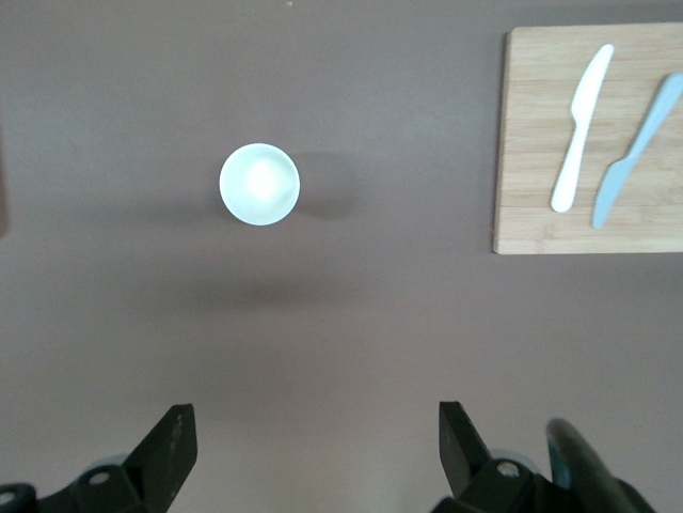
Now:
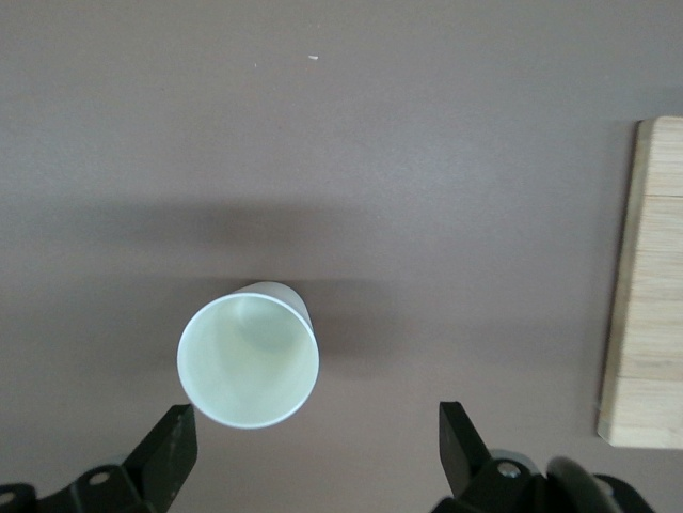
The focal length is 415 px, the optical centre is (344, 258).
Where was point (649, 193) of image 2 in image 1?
[512, 80]
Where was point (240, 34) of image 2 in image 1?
out of view
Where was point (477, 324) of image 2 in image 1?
[408, 177]
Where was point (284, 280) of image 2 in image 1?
hidden
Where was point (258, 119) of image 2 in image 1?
[258, 48]
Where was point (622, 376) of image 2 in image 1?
[503, 206]
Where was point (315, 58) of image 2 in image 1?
[291, 3]
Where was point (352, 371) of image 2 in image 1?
[329, 212]
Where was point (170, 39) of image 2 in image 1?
out of view
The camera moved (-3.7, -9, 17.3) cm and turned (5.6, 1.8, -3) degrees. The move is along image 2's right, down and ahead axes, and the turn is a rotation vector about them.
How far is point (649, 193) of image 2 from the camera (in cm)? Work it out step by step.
In image 1: (512, 80)
Lens distortion: small
Corrected for the turn = (512, 80) rotated by (-5.6, -1.8, 3) degrees = (499, 136)
Disparity in x = 499 − 649 = -150 px
Pixels from centre = 499 − 344 = 155 px
Depth = (focal length × move right − pixels from centre × move ahead) ÷ disparity = (415 × (-3.7) − 155 × 17.3) ÷ (-150) = (-1535.5 − 2681.5) ÷ (-150) = -4217 ÷ (-150) = 28.1 cm
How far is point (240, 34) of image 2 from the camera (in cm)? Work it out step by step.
In image 1: out of view, so can't triangulate
Depth by eye ≈ 27.3 cm
